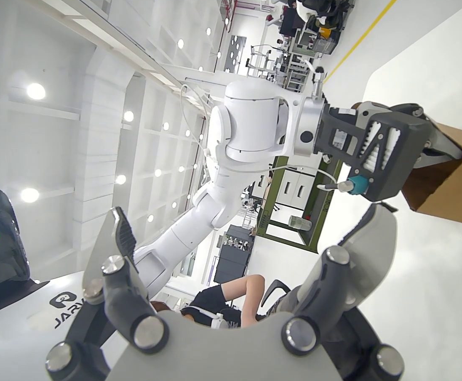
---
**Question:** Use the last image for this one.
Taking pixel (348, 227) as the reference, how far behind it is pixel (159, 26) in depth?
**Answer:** Approximately 3.73 m.

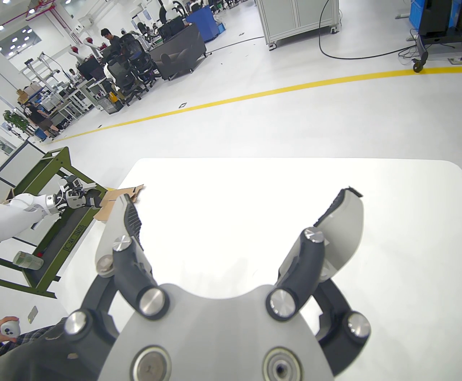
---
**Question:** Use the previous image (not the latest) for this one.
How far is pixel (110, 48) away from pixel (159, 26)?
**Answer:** They're about 1.39 m apart.

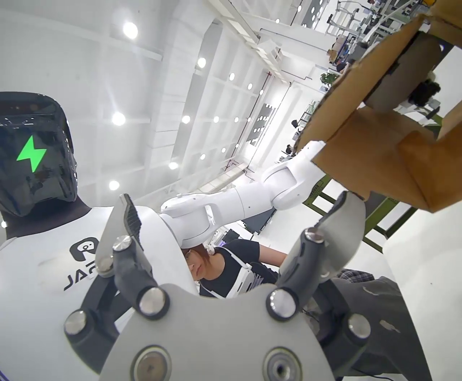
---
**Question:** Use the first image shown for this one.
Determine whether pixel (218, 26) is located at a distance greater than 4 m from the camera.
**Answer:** Yes

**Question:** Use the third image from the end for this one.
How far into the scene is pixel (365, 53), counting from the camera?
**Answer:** Estimated at 2.20 m.

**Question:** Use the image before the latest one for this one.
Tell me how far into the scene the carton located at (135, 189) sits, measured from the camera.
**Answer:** Roughly 0.67 m from the viewpoint.

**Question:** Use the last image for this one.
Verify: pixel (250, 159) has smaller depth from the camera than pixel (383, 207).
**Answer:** No

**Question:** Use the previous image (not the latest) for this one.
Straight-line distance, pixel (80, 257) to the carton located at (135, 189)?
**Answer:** Estimated: 0.30 m.

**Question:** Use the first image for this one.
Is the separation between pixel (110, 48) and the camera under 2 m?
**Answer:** No

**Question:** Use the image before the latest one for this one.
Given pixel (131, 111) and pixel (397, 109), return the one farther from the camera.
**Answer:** That's pixel (131, 111).

